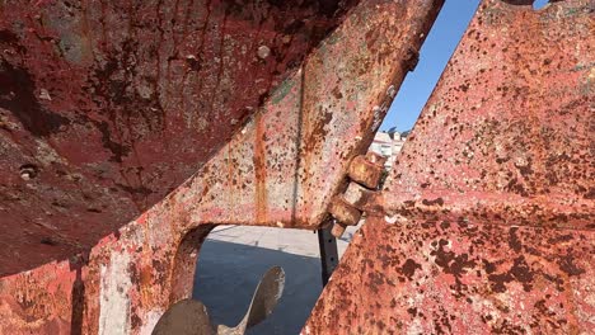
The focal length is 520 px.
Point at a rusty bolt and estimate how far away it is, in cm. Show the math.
Position in the image: (365, 171)
Edge pixels: (351, 163), (379, 180)
Size in the image = √((379 − 351)² + (180 − 163)²) = 33 px
Physical size ≈ 10.0 cm
Distance = focal length × physical size ÷ size in the image = 520 × 10.0 ÷ 33 = 157.6 cm
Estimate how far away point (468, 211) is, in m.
1.516
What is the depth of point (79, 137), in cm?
162.2
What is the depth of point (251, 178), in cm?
164.5
